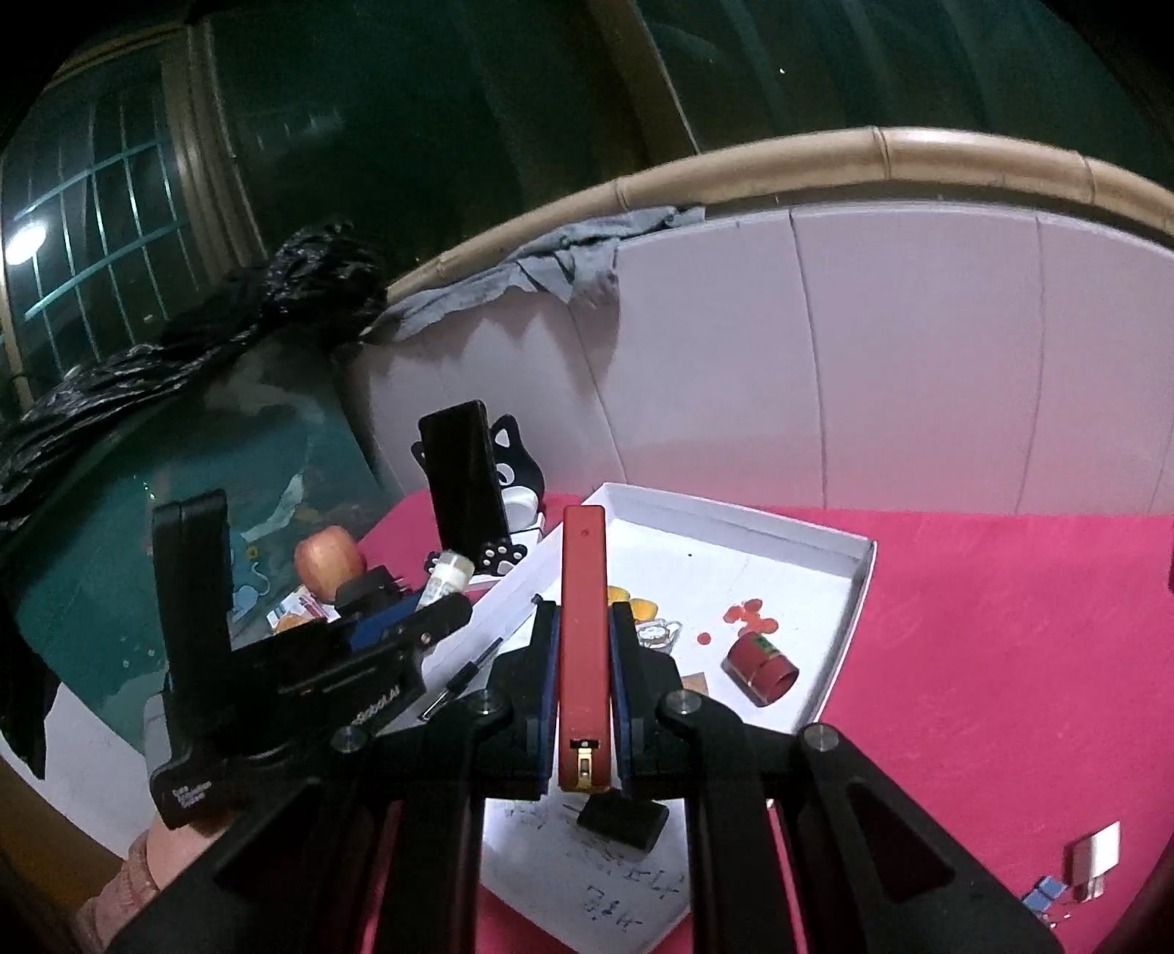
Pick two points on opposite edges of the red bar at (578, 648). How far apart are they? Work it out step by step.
Real size ≈ 1.1 cm
Opposite edges: (559, 648), (609, 648)
Size in pixels = 609 - 559 = 50 px
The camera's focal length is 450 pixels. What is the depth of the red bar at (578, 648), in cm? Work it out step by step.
Distance = focal length × real size / size in pixels = 450 × 1.1 / 50 = 9.9 cm
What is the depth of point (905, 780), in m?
0.16
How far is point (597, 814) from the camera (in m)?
0.20
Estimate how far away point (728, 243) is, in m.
0.27
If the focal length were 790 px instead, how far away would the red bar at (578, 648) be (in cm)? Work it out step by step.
Distance = focal length × real size / size in pixels = 790 × 1.1 / 50 = 17.4 cm
